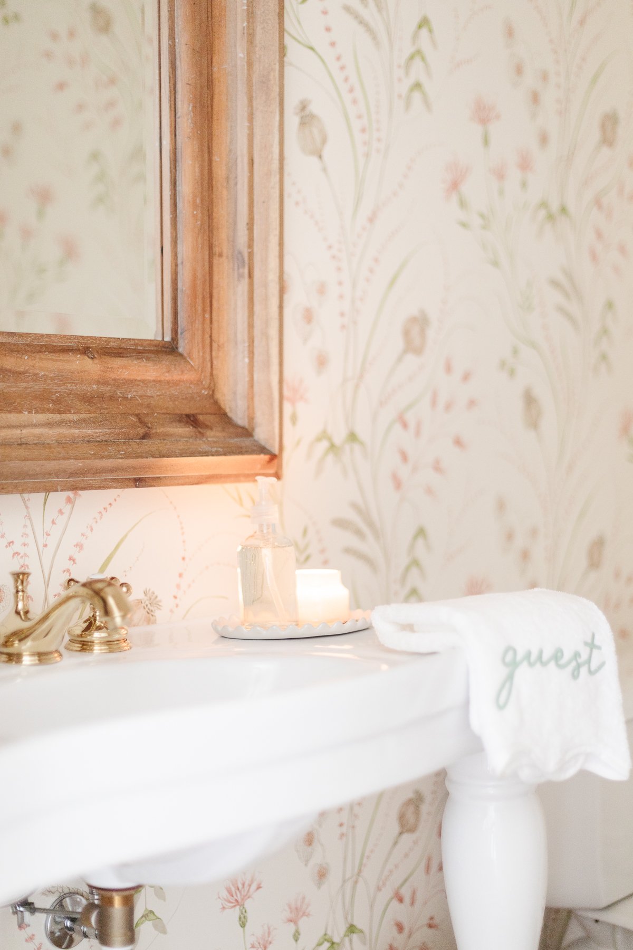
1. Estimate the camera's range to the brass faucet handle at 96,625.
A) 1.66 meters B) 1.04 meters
A
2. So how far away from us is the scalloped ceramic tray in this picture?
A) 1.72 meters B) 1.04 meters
A
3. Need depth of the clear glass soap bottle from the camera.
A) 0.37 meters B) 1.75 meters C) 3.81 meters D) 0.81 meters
B
